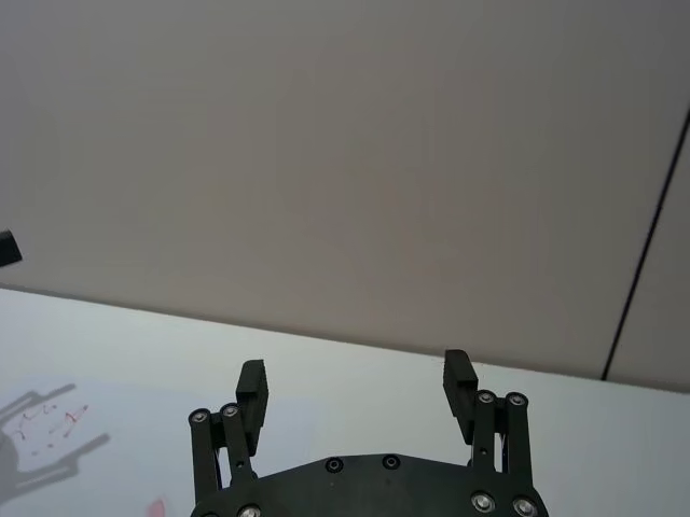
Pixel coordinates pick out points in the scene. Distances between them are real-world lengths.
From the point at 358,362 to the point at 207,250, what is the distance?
0.663ft

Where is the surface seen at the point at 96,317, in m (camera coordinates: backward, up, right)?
(-0.483, -0.067, -0.288)

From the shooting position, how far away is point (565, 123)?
1.133ft

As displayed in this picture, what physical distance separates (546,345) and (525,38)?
0.298 meters

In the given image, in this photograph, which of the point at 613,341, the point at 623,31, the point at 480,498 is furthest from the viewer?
the point at 613,341

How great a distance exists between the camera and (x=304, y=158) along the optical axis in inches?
15.66

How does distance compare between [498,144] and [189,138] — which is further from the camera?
[189,138]

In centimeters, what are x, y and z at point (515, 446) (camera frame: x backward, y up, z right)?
(-13.8, -6.2, 5.5)

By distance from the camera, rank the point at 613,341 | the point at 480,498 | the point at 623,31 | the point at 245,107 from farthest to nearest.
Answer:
1. the point at 613,341
2. the point at 245,107
3. the point at 623,31
4. the point at 480,498

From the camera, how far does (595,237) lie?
1.269 feet

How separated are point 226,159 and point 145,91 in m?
0.098

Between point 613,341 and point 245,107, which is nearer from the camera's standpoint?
point 245,107

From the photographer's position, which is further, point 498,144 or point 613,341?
point 613,341

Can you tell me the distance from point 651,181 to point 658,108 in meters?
0.060

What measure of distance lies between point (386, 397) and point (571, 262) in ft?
0.715

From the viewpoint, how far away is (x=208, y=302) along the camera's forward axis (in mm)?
490

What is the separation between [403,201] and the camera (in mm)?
399

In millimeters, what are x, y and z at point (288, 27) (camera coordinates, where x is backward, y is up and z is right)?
(-351, 193, -49)

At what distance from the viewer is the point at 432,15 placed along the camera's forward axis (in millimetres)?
330

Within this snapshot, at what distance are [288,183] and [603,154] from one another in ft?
0.912

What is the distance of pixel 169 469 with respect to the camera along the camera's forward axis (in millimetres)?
322

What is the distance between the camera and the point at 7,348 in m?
0.430

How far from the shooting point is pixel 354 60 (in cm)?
35.3
